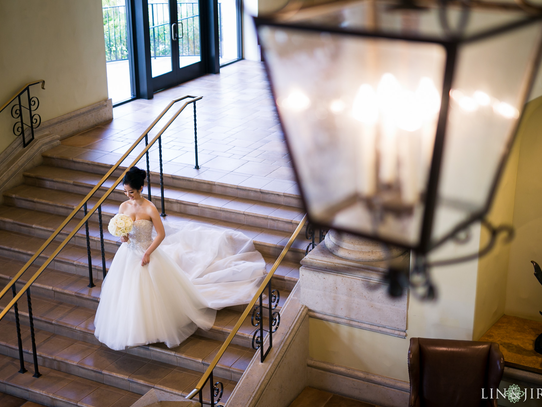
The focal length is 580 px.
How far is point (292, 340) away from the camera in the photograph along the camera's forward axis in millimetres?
4764

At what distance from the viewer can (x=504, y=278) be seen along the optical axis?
4.77 metres

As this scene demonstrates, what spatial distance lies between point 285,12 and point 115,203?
6.41m

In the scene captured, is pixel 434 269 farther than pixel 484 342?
No

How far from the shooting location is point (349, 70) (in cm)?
65

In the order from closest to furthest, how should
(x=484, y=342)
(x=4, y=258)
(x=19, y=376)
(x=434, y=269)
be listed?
(x=434, y=269)
(x=484, y=342)
(x=19, y=376)
(x=4, y=258)

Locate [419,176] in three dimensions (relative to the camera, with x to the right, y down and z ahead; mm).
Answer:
(159, -29, 627)

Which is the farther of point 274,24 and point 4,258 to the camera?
point 4,258

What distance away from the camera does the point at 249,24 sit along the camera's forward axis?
585 millimetres

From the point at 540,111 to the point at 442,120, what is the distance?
3.67 m

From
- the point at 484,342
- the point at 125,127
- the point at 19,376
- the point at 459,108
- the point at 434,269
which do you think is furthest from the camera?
the point at 125,127

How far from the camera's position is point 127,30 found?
31.2 feet

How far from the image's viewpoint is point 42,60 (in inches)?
290

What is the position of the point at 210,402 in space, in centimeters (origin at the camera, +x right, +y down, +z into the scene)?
(-46, 152, 444)

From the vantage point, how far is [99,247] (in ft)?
20.2

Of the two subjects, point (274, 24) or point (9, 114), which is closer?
point (274, 24)

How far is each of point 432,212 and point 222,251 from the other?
5007 mm

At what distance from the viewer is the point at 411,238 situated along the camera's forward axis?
2.15ft

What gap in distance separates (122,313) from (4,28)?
4.02 meters

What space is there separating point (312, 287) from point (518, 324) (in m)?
1.72

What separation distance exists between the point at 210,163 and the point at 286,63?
259 inches

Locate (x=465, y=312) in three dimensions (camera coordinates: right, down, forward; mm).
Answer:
(1418, 798, 4268)

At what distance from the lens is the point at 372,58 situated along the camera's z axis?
0.62 metres
